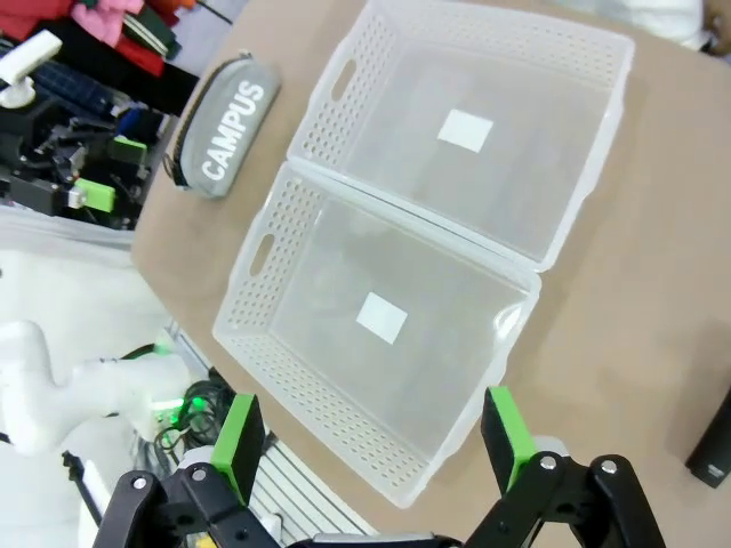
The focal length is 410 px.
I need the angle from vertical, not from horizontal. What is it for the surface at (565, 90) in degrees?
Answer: 89
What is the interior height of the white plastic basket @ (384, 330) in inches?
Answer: 2.8
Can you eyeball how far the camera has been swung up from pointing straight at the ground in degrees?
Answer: 33
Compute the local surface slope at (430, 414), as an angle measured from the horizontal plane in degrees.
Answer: 1
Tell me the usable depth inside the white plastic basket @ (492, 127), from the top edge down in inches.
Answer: 2.9
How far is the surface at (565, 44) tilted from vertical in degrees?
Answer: 5
